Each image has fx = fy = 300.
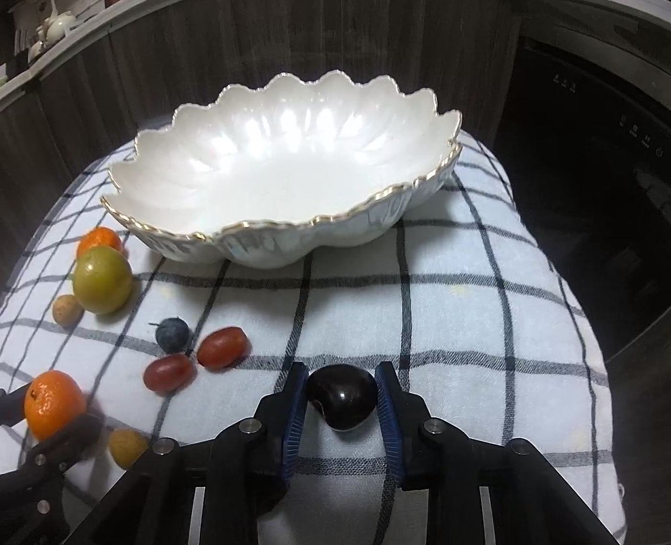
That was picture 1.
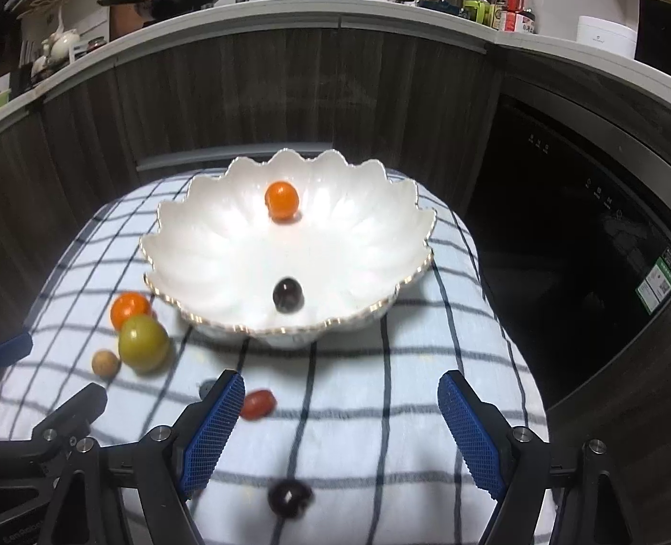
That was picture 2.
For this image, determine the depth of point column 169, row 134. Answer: Around 25.6 inches
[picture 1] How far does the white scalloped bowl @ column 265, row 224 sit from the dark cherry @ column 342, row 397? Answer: Around 2.9 inches
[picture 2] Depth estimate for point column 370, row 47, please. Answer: Around 20.9 inches
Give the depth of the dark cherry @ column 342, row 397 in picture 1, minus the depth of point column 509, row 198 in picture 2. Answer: -19.1 inches
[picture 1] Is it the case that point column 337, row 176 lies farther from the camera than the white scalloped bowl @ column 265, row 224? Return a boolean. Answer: True
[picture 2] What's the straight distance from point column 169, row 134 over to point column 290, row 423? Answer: Around 31.3 inches
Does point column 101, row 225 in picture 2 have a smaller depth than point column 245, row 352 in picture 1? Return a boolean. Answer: False
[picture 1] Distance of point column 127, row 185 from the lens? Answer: Around 7.4 inches
